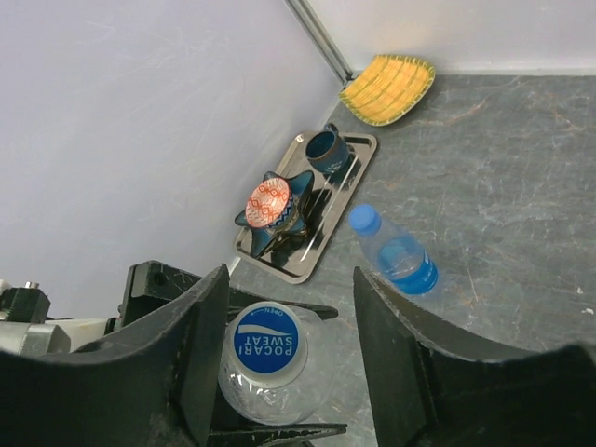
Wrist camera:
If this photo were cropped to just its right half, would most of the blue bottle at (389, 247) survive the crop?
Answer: yes
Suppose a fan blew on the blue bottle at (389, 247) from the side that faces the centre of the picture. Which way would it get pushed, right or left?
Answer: right
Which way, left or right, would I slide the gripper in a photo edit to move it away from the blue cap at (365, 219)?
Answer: left
